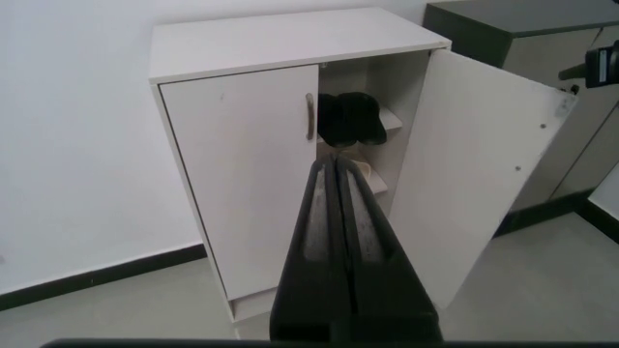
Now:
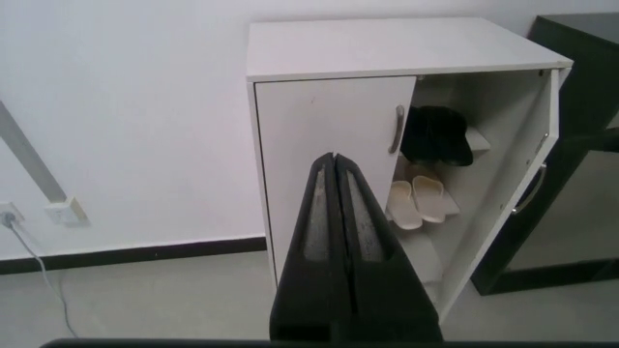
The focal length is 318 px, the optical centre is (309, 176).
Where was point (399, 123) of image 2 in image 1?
[311, 110]
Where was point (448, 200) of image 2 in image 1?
[376, 179]
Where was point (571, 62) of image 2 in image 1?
[449, 41]
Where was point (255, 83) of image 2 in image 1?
[160, 85]
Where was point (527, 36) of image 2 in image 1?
[420, 22]
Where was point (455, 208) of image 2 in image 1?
[383, 185]
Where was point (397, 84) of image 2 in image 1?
[301, 73]
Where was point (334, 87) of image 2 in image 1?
[241, 82]
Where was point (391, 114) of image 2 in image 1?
[301, 103]
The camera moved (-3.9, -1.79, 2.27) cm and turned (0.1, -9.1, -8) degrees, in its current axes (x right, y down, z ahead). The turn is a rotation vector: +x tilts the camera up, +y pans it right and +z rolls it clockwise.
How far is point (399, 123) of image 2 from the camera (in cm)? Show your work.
In image 1: (311, 110)
Lens distortion: small
Without the rotation = (311, 110) rotated by (-0.1, 9.1, 8) degrees = (371, 114)
Disparity in x = 371 - 399 = -28 px
Pixels from centre = 371 - 309 = 62 px
Depth = (focal length × move right - pixels from centre × move ahead) / disparity = (318 × (-3.9) - 62 × 2.27) / (-28) = (-1240.2 - 140.74) / (-28) = -1380.94 / (-28) = 49.3 cm
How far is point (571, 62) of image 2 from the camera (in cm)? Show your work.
In image 1: (449, 41)
Lens distortion: small
Without the rotation = (449, 41) rotated by (-0.1, 9.1, 8) degrees = (534, 55)
Disparity in x = 534 - 571 = -37 px
Pixels from centre = 534 - 309 = 225 px
Depth = (focal length × move right - pixels from centre × move ahead) / disparity = (318 × (-3.9) - 225 × 2.27) / (-37) = (-1240.2 - 510.75) / (-37) = -1750.95 / (-37) = 47.3 cm
